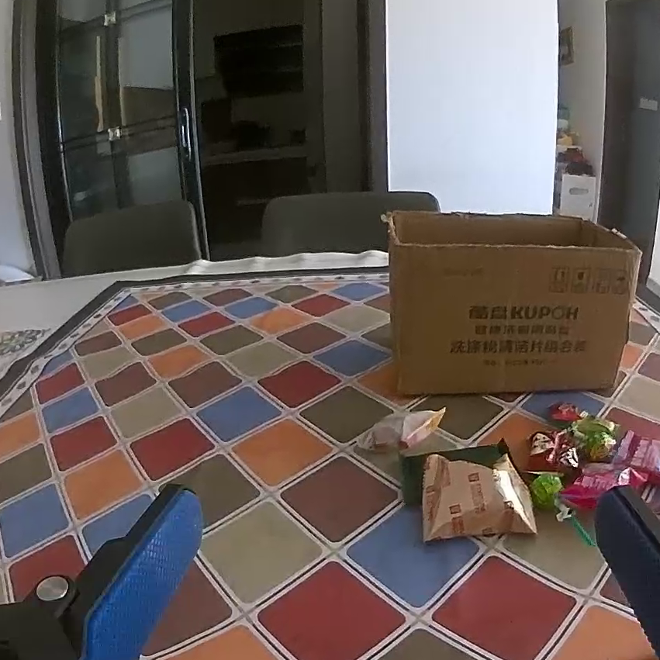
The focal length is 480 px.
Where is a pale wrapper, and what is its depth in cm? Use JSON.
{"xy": [466, 499], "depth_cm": 30.1}
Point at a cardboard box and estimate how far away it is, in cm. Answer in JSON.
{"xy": [501, 303], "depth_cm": 41.4}
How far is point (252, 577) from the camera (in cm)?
27.6
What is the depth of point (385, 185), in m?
1.58
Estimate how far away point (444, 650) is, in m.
0.23
